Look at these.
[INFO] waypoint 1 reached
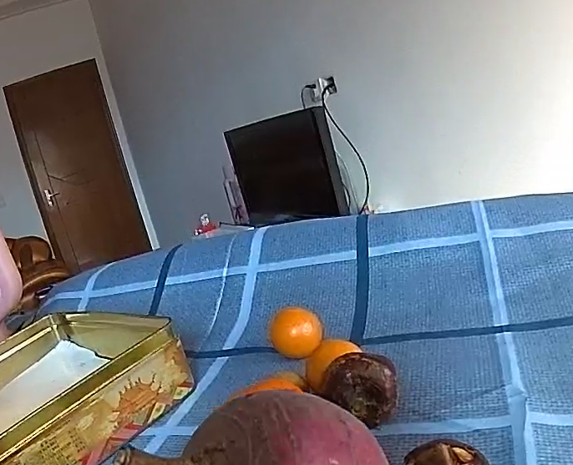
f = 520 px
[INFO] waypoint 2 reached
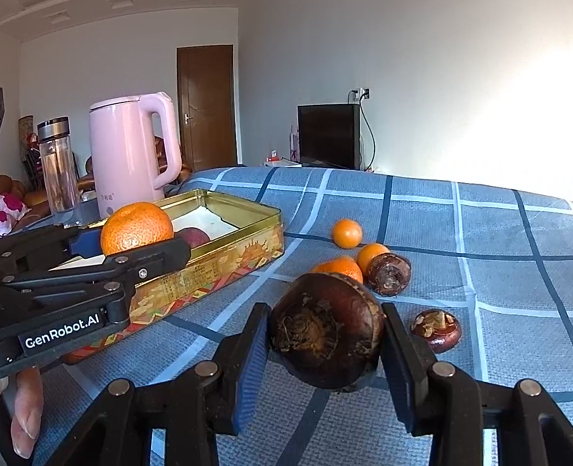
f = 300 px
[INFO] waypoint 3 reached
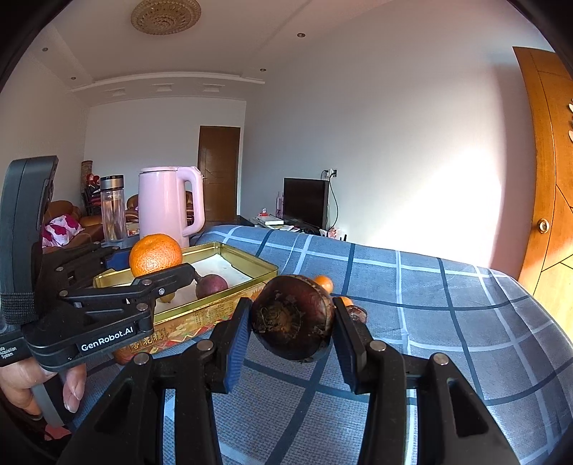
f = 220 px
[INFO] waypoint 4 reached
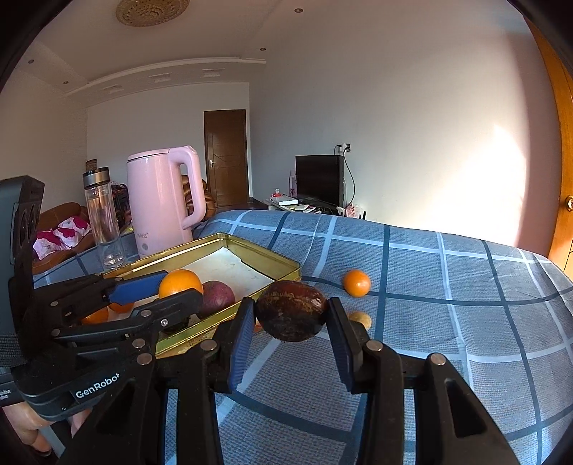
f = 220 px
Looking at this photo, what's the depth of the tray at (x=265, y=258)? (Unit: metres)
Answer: 0.325
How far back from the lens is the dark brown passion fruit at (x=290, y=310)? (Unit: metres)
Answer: 0.107
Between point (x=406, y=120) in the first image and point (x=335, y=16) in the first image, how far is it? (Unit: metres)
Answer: 0.501
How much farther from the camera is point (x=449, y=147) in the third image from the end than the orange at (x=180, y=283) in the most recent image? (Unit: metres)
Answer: 1.177
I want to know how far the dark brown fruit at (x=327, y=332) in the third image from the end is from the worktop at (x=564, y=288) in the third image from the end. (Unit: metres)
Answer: 0.305
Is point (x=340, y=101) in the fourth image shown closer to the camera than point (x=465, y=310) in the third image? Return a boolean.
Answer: False
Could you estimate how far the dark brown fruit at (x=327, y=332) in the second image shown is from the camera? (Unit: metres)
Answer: 0.096
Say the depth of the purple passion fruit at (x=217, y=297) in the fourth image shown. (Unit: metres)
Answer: 0.217
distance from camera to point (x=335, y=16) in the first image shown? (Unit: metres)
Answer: 1.815
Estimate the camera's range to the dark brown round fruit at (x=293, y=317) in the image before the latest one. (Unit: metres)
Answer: 0.096
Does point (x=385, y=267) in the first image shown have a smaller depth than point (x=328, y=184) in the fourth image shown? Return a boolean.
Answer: True
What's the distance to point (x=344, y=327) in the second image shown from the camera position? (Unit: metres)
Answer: 0.094
